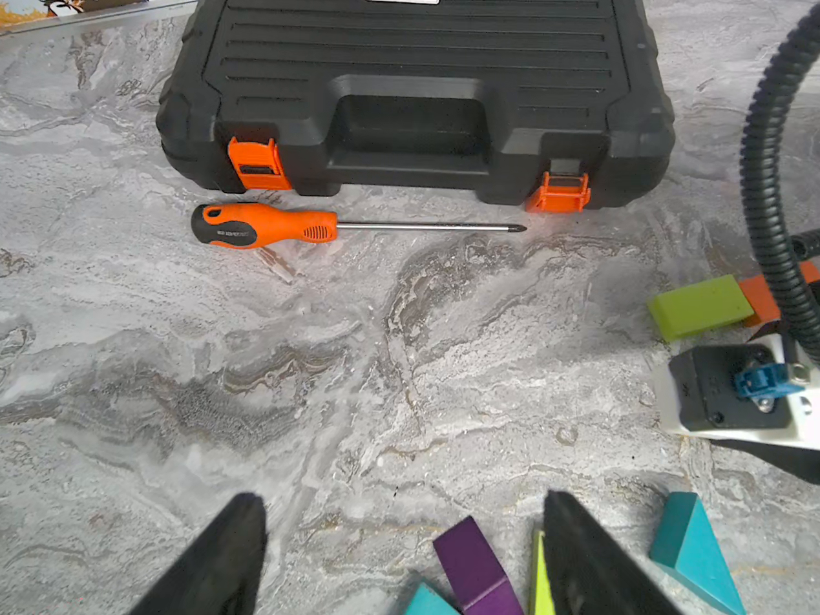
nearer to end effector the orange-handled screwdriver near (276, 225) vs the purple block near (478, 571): the purple block
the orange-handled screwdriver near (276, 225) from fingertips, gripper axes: 9.7 cm left, then 3.2 cm down, then 24.8 cm forward
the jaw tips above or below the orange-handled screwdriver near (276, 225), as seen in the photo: below
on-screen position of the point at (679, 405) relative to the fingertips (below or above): above
